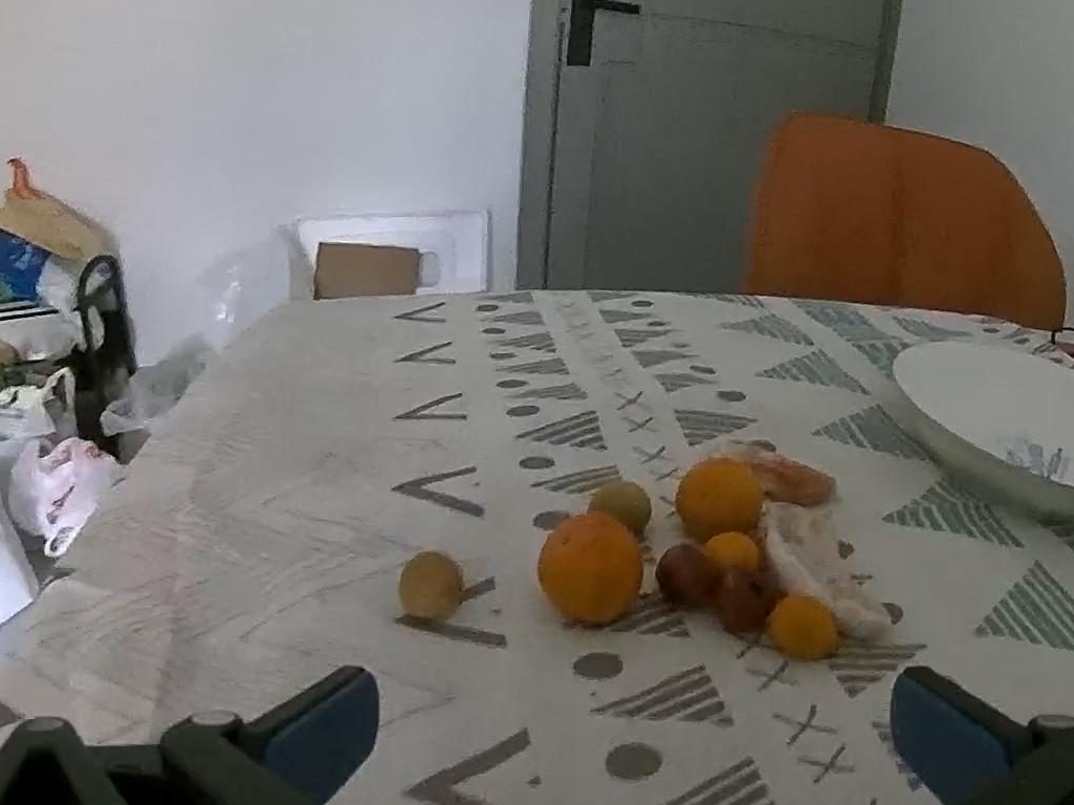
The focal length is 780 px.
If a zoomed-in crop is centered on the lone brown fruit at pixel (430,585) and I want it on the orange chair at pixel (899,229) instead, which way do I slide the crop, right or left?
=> right
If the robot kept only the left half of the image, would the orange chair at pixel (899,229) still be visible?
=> no
